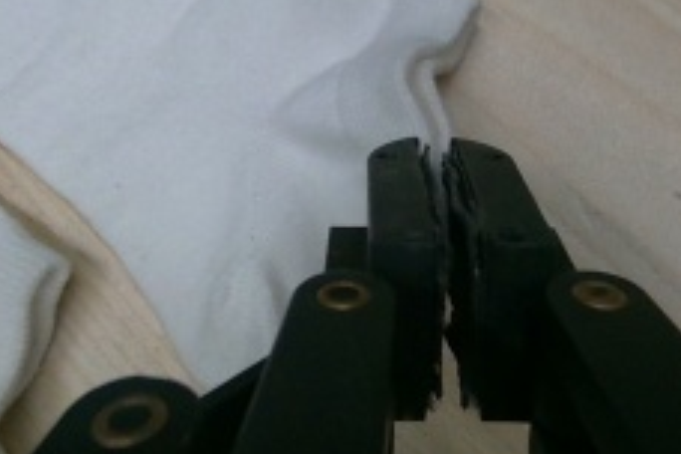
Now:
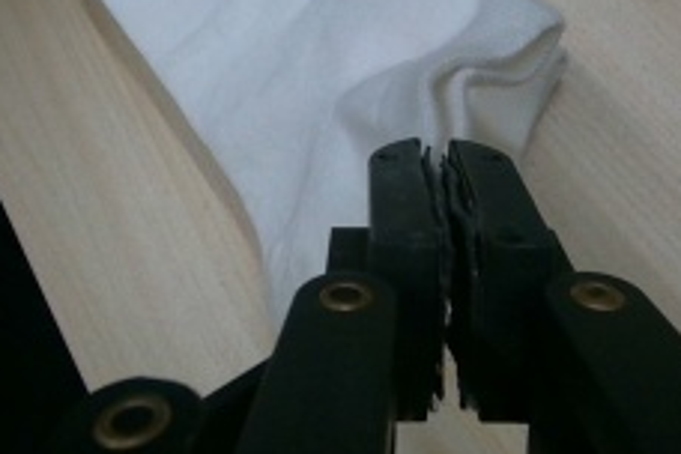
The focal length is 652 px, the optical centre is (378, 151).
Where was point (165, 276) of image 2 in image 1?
out of view
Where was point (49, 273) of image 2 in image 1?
out of view
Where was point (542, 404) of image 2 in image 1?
on the gripper
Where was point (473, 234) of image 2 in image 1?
on the gripper
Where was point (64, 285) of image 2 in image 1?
out of view
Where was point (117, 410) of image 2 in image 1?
on the gripper
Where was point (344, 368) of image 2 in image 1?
on the gripper
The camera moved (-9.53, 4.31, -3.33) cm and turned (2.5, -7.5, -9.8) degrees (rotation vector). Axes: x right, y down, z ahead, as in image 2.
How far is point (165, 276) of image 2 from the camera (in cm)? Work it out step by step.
In image 1: out of view, so can't triangulate
Depth by eye ≈ 17.4 cm
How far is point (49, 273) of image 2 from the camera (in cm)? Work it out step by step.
In image 1: out of view, so can't triangulate
Depth by eye ≈ 18.1 cm
